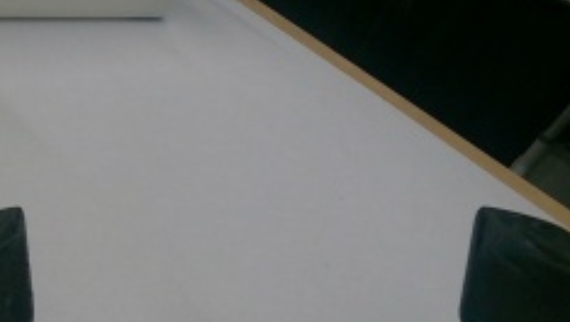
the depth at the spot at pixel (15, 223) (inches)? Roughly is fine. -> 3
Find the distance between the spot at pixel (403, 132) and the camera. (in inches) Roughly is fine. -> 19
So is the spot at pixel (140, 137) further from the camera than 8 in, would you say? -> Yes
If you measured from the camera, how much farther would the spot at pixel (205, 59) be than the spot at pixel (40, 79) (inches)? Roughly is fine. -> 5
